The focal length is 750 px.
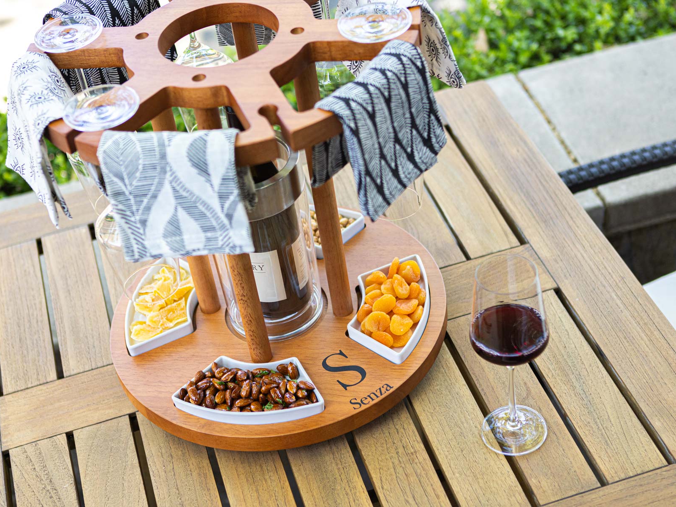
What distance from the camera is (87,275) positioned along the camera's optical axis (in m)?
1.48

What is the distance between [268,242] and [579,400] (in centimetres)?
54

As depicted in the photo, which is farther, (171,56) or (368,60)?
(171,56)

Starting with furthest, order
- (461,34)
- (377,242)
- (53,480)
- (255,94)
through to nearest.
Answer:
(461,34) > (377,242) > (53,480) > (255,94)

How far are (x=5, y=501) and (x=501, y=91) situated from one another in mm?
1786

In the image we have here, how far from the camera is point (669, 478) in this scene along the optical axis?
1.04 metres

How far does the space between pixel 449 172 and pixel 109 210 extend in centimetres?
72

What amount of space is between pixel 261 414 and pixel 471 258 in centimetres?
55

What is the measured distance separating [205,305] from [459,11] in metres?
1.91

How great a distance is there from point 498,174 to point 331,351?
0.60m

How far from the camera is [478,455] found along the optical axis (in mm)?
1100

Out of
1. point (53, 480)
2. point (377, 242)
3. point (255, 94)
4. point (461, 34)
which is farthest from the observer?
point (461, 34)

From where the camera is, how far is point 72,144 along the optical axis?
94 cm

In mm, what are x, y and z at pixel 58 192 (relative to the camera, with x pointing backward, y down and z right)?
(-1014, -83, -380)

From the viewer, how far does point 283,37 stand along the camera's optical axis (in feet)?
3.43

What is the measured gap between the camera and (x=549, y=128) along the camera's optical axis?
219 centimetres

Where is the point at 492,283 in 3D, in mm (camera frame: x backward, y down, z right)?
(-995, 41, 206)

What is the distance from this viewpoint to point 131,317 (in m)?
1.29

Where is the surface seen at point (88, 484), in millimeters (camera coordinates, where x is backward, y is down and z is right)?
(-1121, 348, -376)

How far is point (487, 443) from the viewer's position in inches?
43.7

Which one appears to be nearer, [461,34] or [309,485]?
[309,485]

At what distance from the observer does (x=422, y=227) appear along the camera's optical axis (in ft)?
4.95
